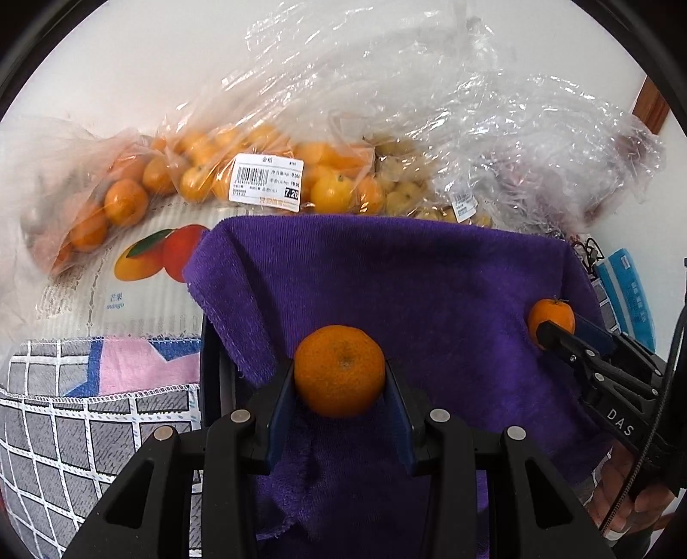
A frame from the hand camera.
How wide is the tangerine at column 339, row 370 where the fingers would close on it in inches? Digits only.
1.4
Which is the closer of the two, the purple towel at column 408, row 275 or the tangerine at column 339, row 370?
tangerine
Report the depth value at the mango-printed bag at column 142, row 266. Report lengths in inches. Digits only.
5.7
